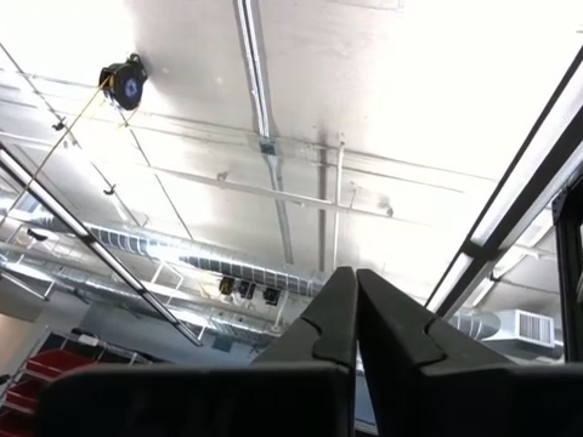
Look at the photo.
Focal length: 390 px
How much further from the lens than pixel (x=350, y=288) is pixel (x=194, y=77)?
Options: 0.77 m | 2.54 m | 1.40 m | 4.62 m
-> 2.54 m
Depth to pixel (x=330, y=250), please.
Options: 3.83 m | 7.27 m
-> 3.83 m
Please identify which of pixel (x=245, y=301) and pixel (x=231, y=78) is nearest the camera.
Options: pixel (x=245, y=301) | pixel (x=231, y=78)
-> pixel (x=231, y=78)
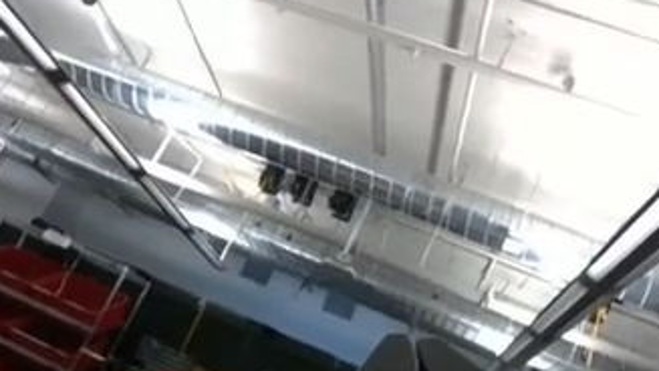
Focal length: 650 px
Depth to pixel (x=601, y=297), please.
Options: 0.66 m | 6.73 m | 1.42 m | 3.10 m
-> 3.10 m
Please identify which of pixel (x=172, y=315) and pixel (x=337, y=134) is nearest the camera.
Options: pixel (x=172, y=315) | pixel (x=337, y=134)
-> pixel (x=337, y=134)
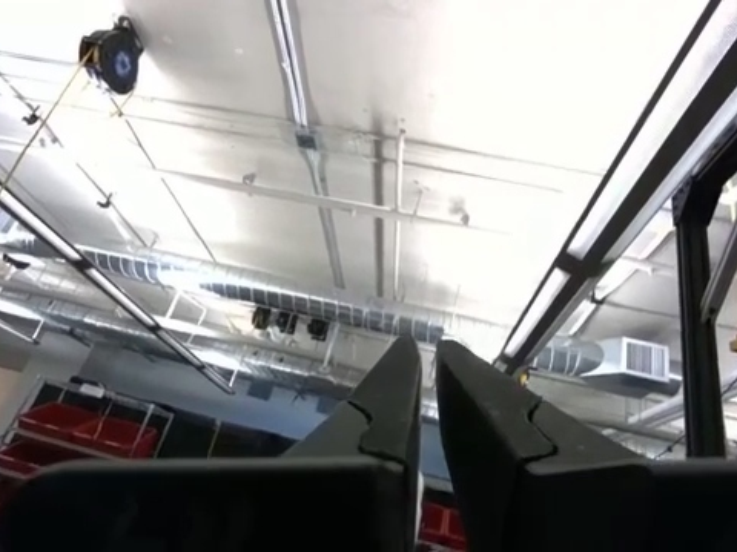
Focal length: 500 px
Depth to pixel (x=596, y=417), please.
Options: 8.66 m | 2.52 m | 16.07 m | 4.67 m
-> 4.67 m
